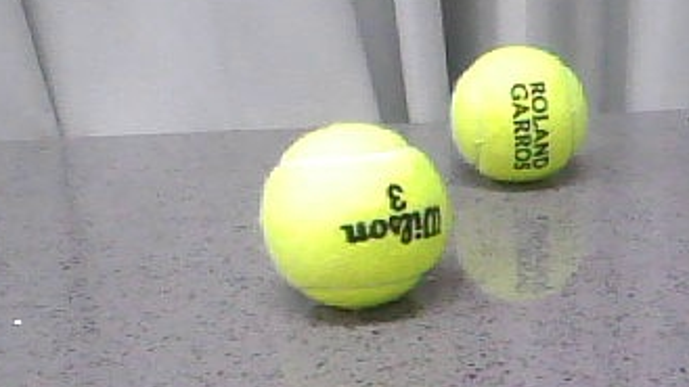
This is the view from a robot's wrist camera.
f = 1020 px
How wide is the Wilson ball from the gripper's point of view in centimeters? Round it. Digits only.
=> 7
